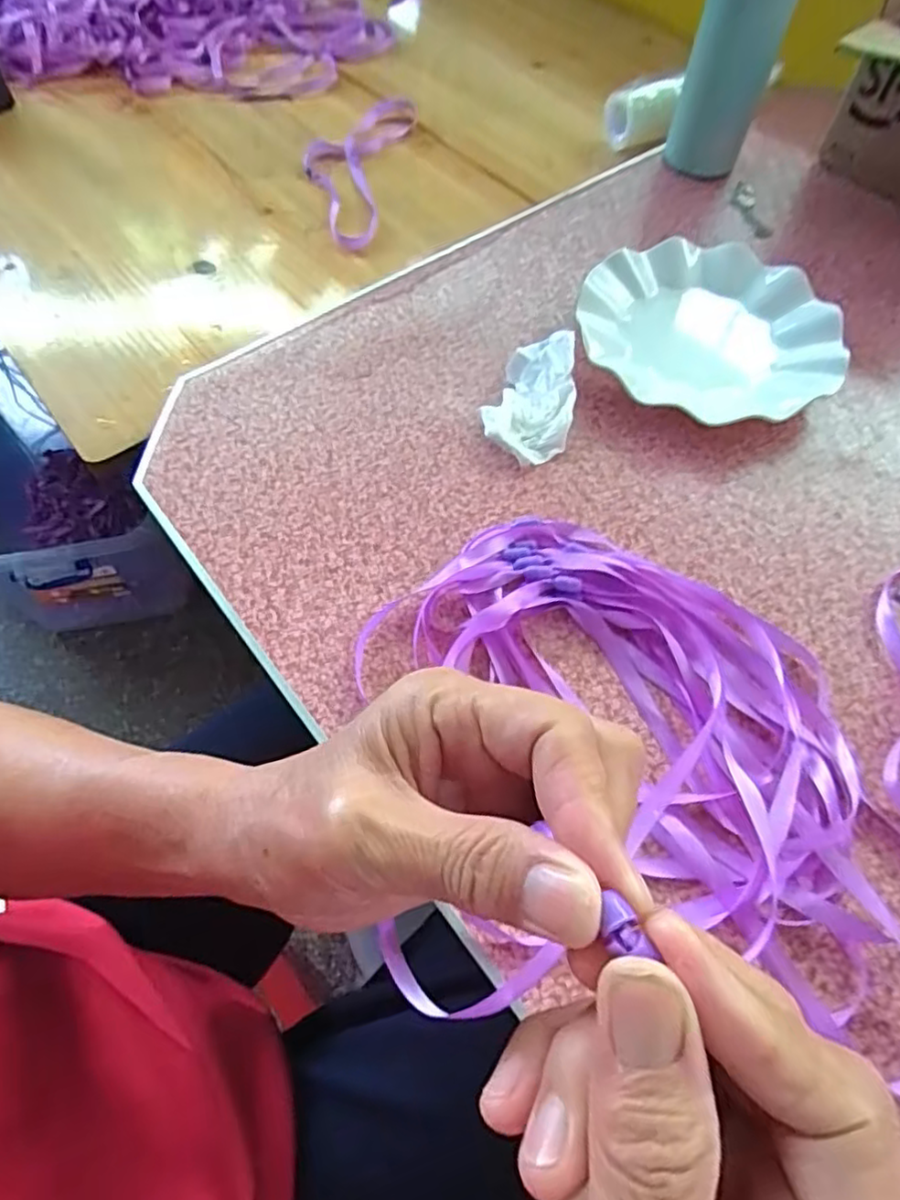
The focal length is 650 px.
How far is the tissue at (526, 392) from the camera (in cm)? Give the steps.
Endpoints: (531, 343), (531, 466)
True size: about 8.4 cm
Size in pixels = 466 - 343 = 123 px
Distance from the camera = focal length * true size / size in pixels = 650 * 8.4 / 123 = 44.4 cm
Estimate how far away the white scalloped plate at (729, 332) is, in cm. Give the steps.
Endpoints: (580, 332), (843, 332)
True size: about 19.7 cm
Size in pixels = 843 - 580 = 263 px
Distance from the camera = focal length * true size / size in pixels = 650 * 19.7 / 263 = 48.7 cm
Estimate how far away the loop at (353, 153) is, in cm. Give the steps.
Endpoints: (403, 98), (348, 252)
True size: about 16.1 cm
Size in pixels = sqrt((403 - 348)^2 + (252 - 98)^2) = 164 px
Distance from the camera = focal length * true size / size in pixels = 650 * 16.1 / 164 = 63.8 cm
